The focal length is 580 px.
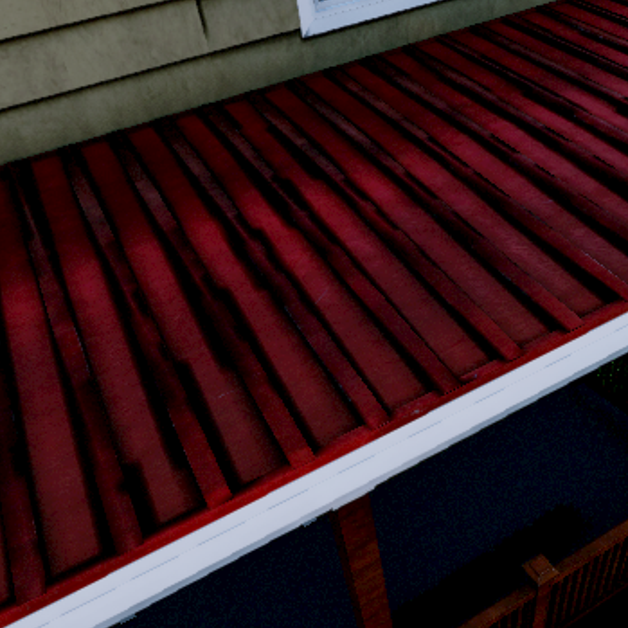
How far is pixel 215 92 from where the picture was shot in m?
2.96

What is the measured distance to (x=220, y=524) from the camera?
148 cm

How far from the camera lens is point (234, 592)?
14.9 feet

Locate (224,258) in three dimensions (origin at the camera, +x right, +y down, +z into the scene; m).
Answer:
(-0.33, -0.20, 2.15)

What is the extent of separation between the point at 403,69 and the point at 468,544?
354 centimetres

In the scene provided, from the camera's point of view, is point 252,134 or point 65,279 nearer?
point 65,279

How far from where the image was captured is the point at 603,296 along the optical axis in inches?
74.0

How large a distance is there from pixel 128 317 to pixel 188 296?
0.21m

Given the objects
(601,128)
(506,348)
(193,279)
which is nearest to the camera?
(506,348)

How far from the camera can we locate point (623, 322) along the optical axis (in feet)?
6.12

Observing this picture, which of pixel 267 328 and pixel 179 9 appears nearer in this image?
pixel 267 328

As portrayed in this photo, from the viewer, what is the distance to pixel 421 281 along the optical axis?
6.52ft

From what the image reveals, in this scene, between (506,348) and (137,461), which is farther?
(506,348)

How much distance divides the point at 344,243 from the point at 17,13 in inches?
66.8

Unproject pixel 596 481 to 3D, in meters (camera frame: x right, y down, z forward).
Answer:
(2.41, 1.43, 4.79)

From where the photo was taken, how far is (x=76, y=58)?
264cm

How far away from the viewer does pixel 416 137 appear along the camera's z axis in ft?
8.50

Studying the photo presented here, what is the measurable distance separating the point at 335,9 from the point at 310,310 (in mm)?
1929

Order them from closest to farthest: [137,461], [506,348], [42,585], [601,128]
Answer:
[42,585], [137,461], [506,348], [601,128]

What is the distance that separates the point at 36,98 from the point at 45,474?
183 cm

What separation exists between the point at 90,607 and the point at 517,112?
2.56 meters

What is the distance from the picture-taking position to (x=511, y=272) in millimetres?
1950

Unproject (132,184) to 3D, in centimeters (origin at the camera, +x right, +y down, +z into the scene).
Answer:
(-78, -55, 252)
